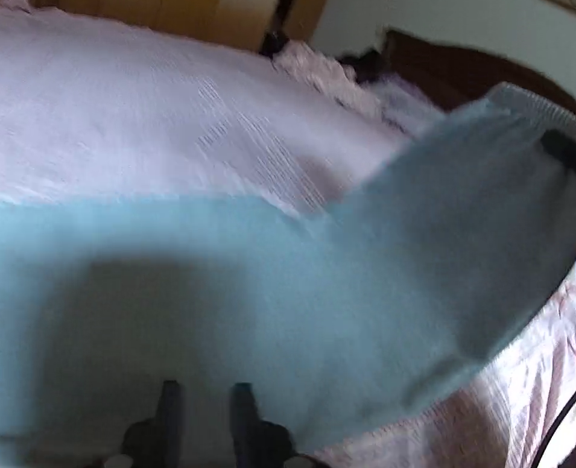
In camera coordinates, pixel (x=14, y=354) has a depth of 5 inches.
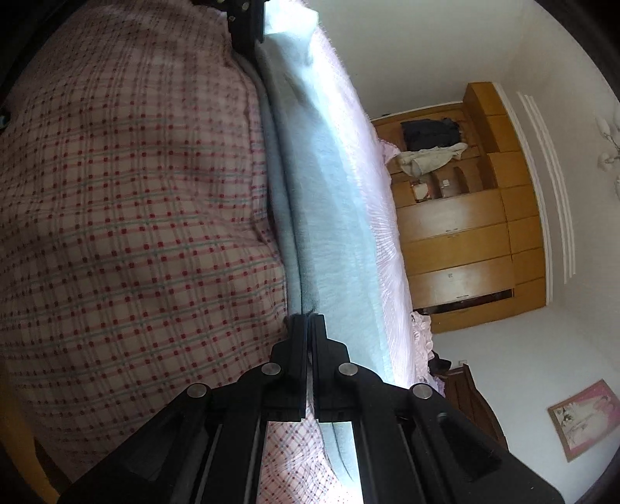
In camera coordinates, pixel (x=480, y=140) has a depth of 91 inches.
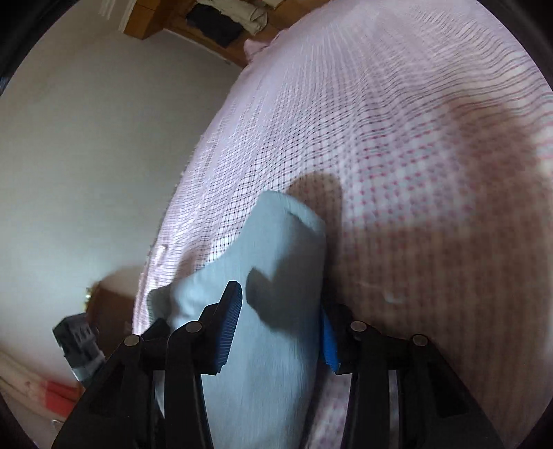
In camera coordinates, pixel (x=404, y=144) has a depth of 3 inches.
